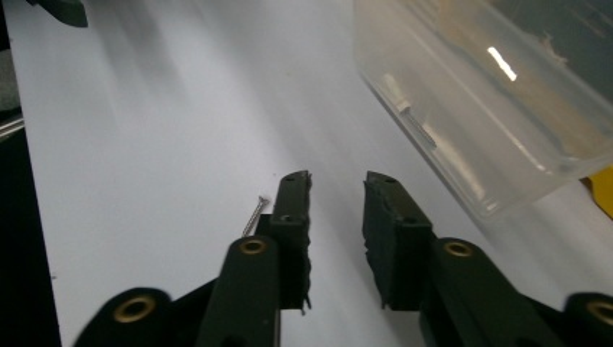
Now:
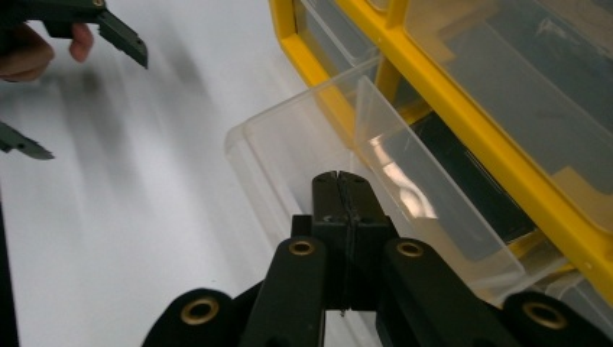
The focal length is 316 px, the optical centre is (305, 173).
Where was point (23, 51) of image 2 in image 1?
out of view
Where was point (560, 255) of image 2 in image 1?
out of view
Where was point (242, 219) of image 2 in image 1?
[304, 108]
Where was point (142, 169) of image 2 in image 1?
[180, 62]
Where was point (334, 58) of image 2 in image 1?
out of view
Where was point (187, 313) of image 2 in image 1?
on the gripper
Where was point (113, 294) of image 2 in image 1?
[152, 191]
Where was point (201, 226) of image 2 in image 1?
[255, 117]
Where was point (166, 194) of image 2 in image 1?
[211, 86]
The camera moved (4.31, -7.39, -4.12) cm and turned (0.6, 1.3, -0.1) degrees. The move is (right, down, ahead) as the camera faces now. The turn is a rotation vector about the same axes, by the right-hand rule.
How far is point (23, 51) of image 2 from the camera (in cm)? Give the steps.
Same point in image 1: out of view, so can't triangulate
Estimated depth ≈ 24.1 cm
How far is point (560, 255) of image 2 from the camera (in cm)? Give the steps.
Same point in image 1: out of view, so can't triangulate
Estimated depth ≈ 11.5 cm
